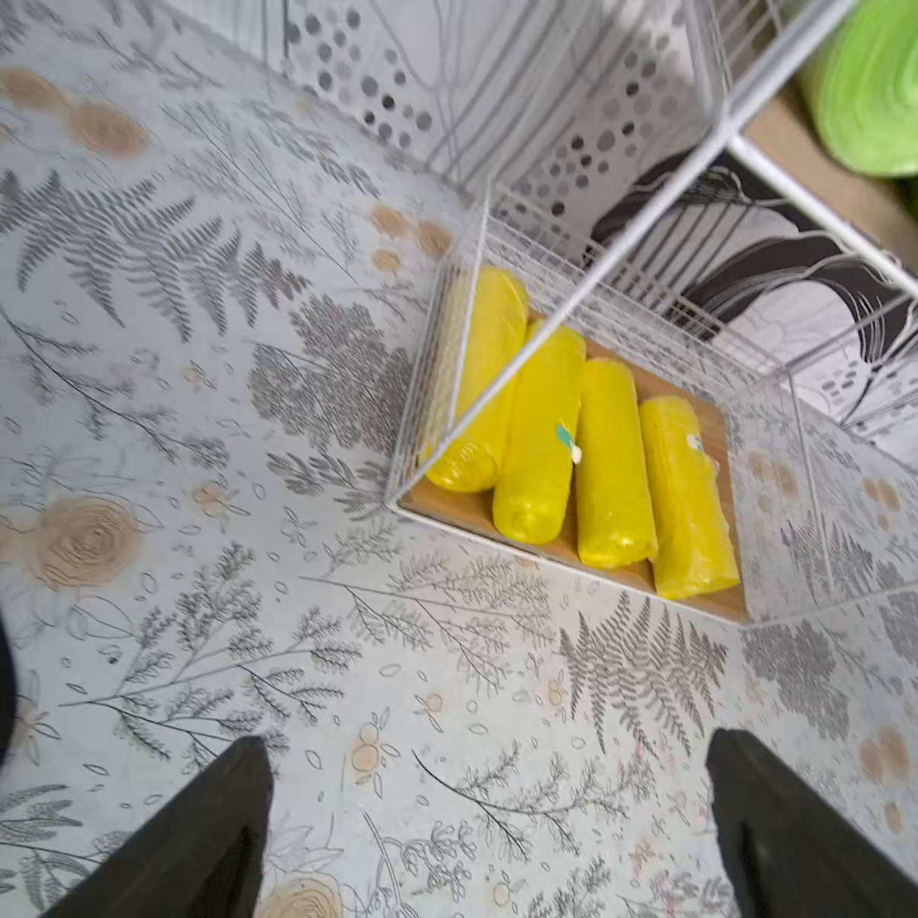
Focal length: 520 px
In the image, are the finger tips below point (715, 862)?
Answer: no
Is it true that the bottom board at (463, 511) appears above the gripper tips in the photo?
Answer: yes
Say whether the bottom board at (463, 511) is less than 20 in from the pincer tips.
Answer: yes
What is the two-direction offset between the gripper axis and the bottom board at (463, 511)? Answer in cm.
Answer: left by 1.3 cm, down by 8.0 cm
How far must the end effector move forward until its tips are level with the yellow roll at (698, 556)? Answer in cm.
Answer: 21.3 cm
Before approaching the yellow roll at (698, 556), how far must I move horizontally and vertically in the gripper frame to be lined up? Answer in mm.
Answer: right by 139 mm, down by 116 mm
